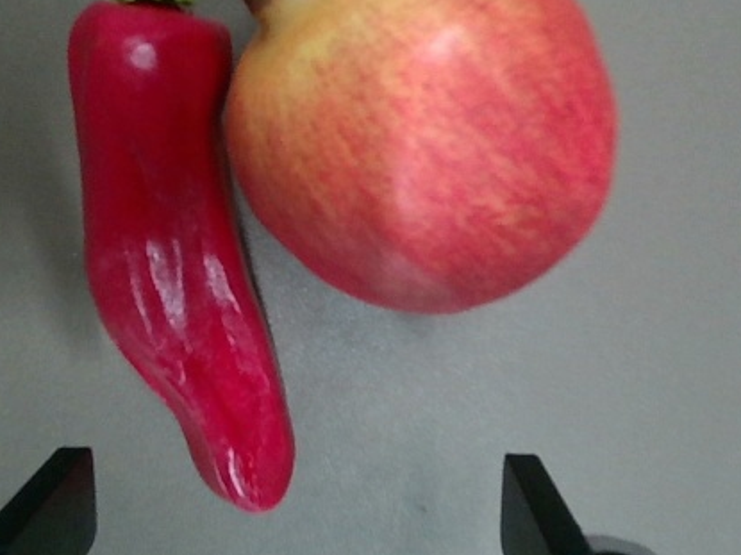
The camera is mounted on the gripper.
Input: Which side of the pomegranate located at [427, 111], right or left as the camera sees it, would you poke so that it slides closer to the chili pepper located at [183, 272]?
Output: right
Input: Suppose someone at the camera is told the chili pepper located at [183, 272] is leftward of the pomegranate located at [427, 111]. Were they told the truth?
Output: yes
